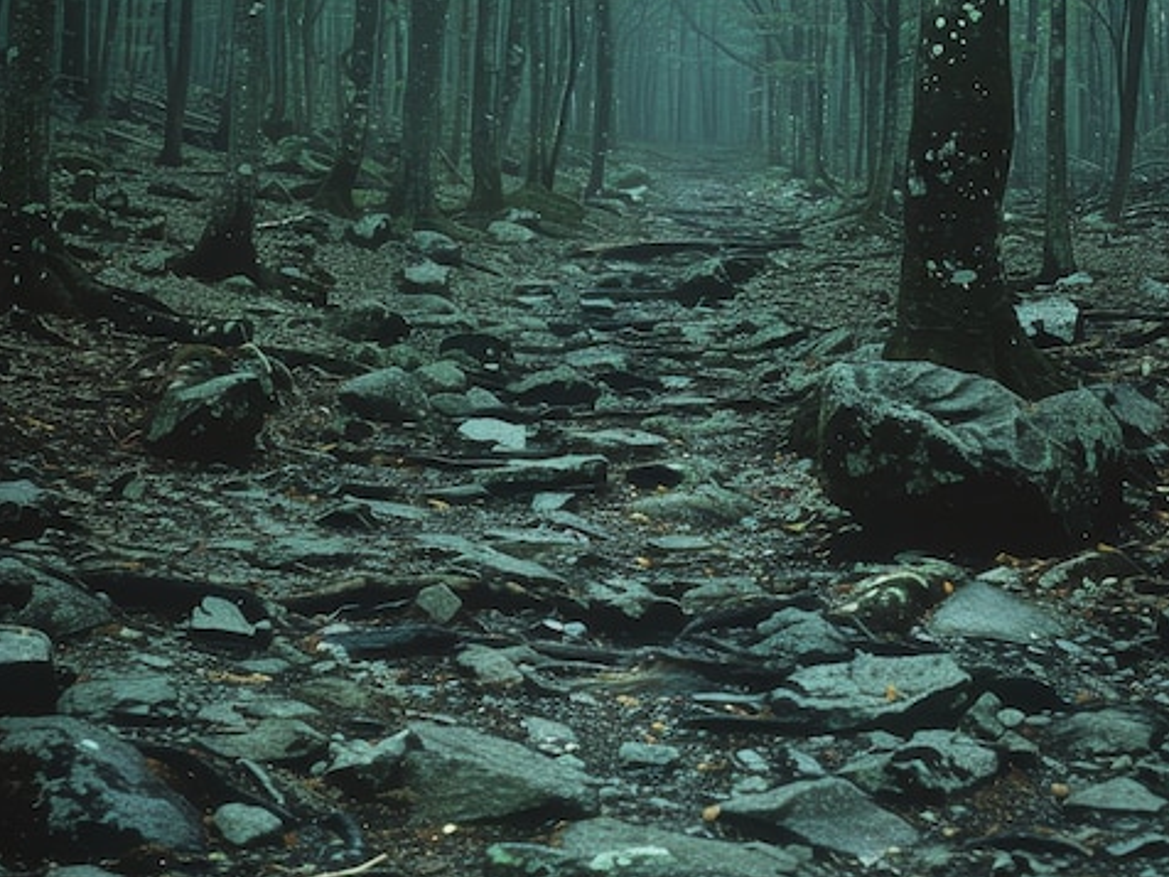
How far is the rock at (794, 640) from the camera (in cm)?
519.1
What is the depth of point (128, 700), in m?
4.148
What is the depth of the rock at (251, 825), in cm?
354.5
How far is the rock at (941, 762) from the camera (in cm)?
416.0
